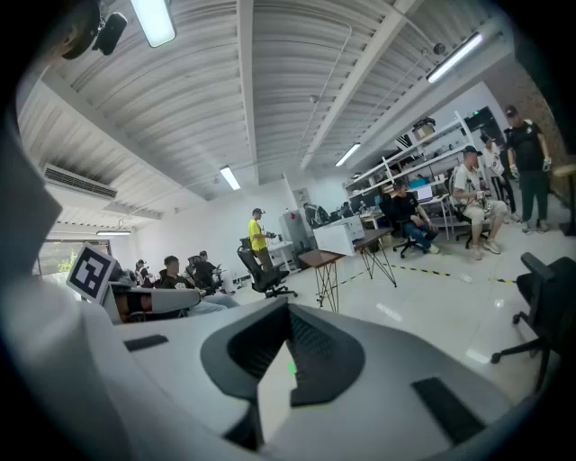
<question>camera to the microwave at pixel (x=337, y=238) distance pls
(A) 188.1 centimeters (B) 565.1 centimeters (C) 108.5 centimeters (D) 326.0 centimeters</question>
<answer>(C) 108.5 centimeters</answer>
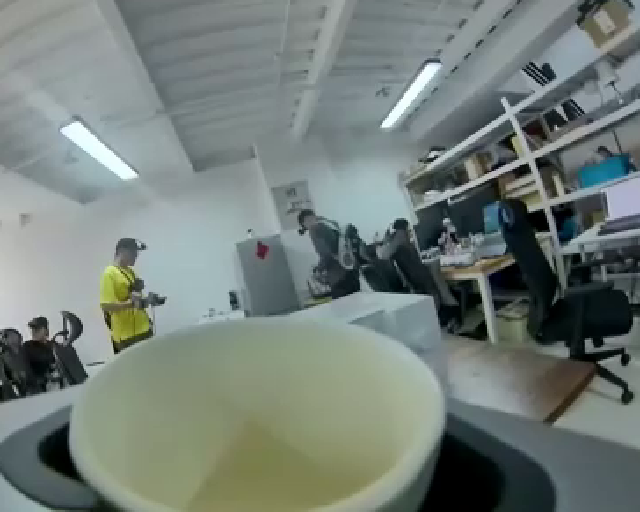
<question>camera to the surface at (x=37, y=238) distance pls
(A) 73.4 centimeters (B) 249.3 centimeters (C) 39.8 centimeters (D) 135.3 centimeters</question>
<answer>(B) 249.3 centimeters</answer>
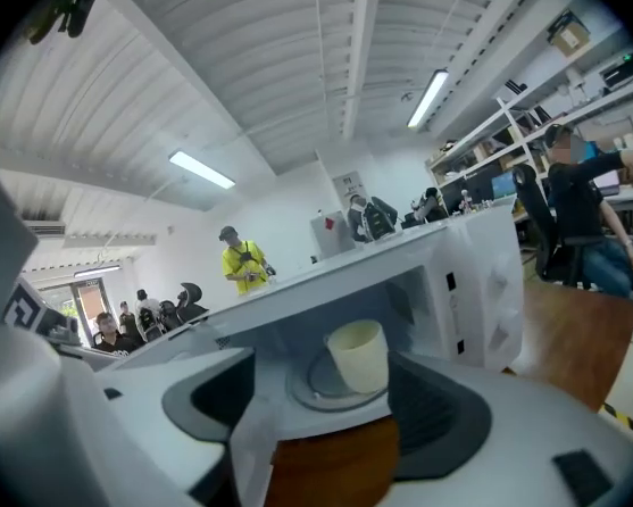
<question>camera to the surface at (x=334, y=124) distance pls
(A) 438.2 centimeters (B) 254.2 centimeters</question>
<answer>(B) 254.2 centimeters</answer>
